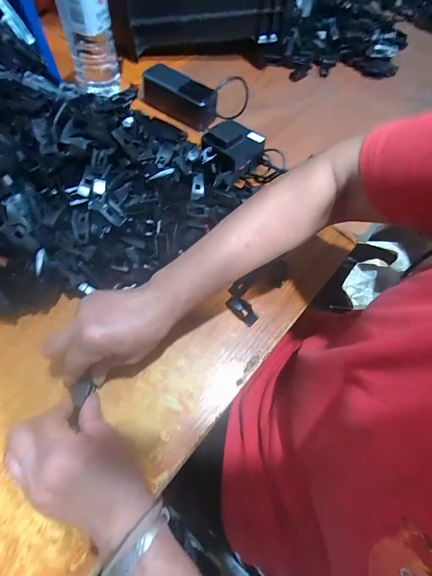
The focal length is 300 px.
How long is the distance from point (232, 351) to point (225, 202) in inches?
8.31

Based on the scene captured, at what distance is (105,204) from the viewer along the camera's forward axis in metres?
0.35

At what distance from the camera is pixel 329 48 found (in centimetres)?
68.3

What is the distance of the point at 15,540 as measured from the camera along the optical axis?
0.855 feet

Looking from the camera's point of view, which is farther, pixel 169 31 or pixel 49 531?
pixel 169 31

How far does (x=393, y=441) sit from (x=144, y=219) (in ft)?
1.12

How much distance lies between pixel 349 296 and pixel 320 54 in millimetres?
561

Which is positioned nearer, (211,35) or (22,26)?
(22,26)

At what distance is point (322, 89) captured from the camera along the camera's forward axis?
660 mm

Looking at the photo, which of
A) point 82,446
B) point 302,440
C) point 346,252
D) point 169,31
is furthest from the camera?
point 169,31

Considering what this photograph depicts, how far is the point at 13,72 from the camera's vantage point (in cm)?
36.2

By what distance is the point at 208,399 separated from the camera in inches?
12.86

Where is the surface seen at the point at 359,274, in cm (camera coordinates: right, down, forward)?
(27.1, -2.6, 55.7)

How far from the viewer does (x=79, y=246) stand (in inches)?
13.84

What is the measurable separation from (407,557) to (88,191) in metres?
0.43

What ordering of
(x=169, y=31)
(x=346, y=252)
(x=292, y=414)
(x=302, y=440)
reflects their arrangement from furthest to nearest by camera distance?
(x=169, y=31) → (x=346, y=252) → (x=292, y=414) → (x=302, y=440)

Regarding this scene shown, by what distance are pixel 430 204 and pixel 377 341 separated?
118 millimetres

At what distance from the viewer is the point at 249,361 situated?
1.149 feet

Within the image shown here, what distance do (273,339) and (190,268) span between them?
0.15 metres

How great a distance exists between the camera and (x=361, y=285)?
556 mm

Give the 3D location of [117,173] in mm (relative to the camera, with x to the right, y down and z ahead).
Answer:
(-126, -147, 379)

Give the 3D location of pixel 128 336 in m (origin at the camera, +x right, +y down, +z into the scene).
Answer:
(-0.081, 0.045, 0.273)

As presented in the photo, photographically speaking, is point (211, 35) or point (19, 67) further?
point (211, 35)
